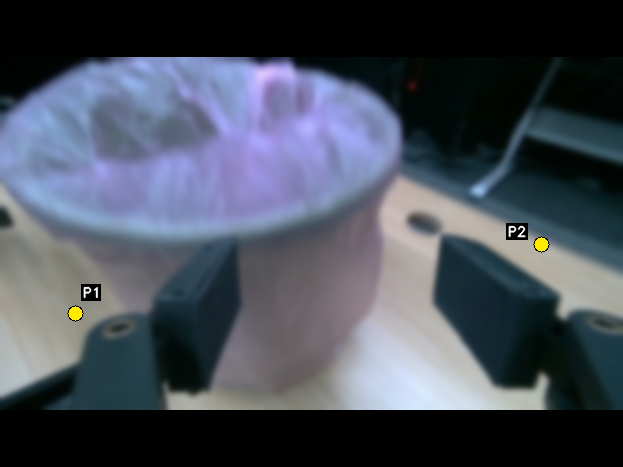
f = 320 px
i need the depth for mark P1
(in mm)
Roughly 316 millimetres.

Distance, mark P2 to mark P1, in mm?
Roughly 552 millimetres.

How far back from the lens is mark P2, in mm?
Roughly 419 millimetres.

